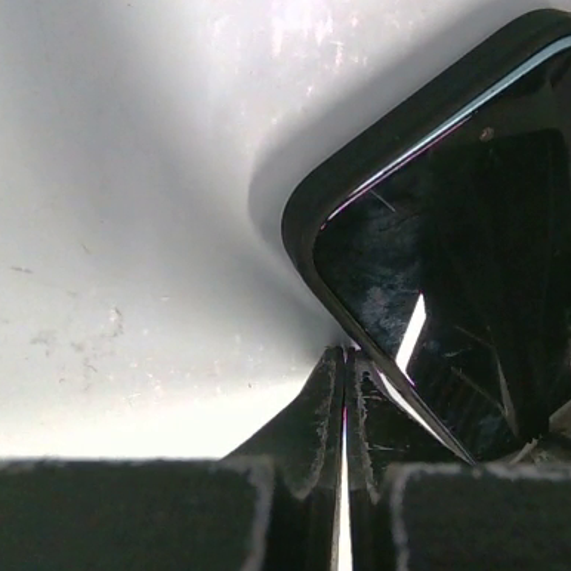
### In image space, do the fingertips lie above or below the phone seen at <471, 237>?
The fingertips appear below the phone seen at <471, 237> in the camera image.

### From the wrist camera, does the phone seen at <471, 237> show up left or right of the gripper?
For the phone seen at <471, 237>, it's right.

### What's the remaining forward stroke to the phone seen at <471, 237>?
Roughly 0.005 m ahead of the tips.

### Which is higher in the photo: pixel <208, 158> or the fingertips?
In the photo, pixel <208, 158> appears higher than the fingertips.

